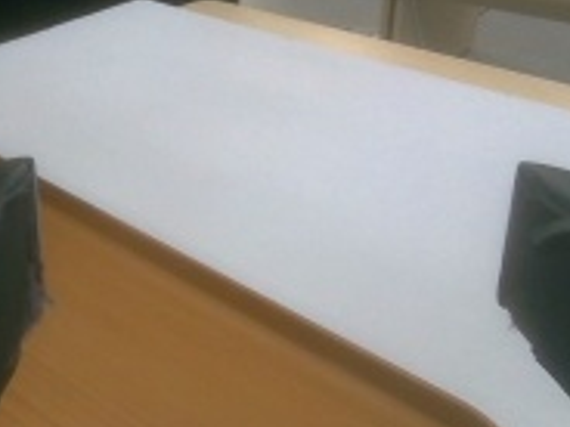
[request] Between the spot at pixel (534,276) and the spot at pixel (283,295), which is further from where the shot was taken?
[reply] the spot at pixel (283,295)
[request] Tell me the distance from the viewpoint to the spot at pixel (453,329). (Unit: cm) Round it. Don't use digits.
[reply] thirty-one centimetres
[request] How much distance separates the camera from the spot at pixel (20,239)? (Unit: cm) Round it. Don't use digits.
[reply] seven centimetres
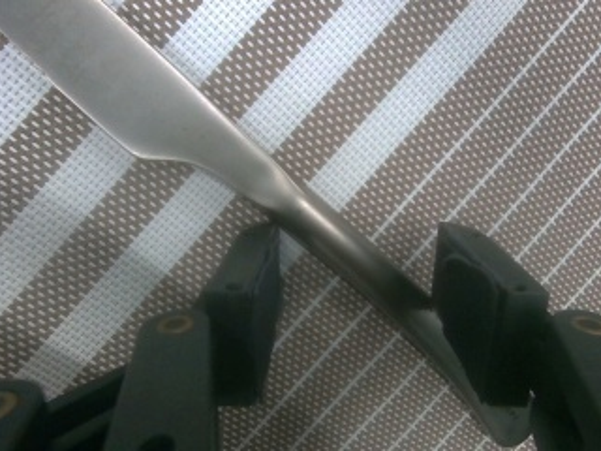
[request] Between the spot at pixel (464,348) and the spot at pixel (340,335), which is further from where the shot was taken?
[reply] the spot at pixel (340,335)
[request] Tell me the distance from the viewpoint to the spot at pixel (107,327). (Unit: cm) Round it. Don't use digits.
[reply] eleven centimetres
[request] How much distance separates the camera from the spot at pixel (462,341)? (Unit: cm) Round it. Don't use digits.
[reply] eight centimetres
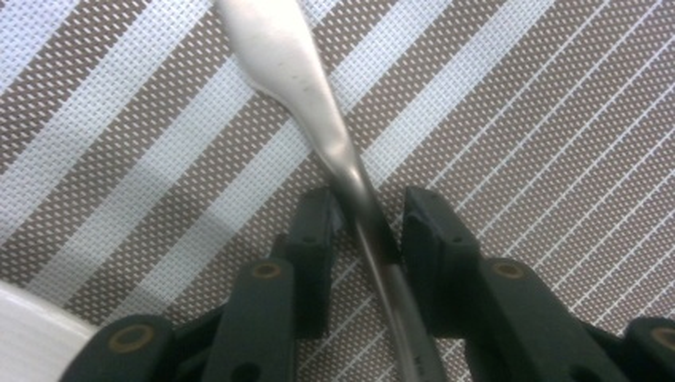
[request] Tell me the distance from the viewpoint to the spot at pixel (167,83). (Unit: cm) Round it. Don't use digits.
[reply] ten centimetres
[request] How much distance separates the camera from the spot at pixel (419,174)? (Unit: cm) Round it. Don't use digits.
[reply] eleven centimetres
